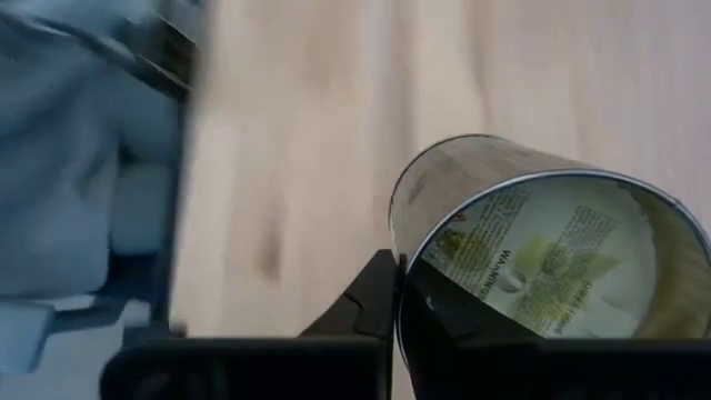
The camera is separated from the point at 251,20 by 29.0 cm.
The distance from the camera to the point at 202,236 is 26.7 cm.
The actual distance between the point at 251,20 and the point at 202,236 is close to 17.6 cm.
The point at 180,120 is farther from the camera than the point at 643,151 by 11.0 cm.
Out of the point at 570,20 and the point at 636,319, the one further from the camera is the point at 570,20.
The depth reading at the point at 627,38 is 19.7 cm.
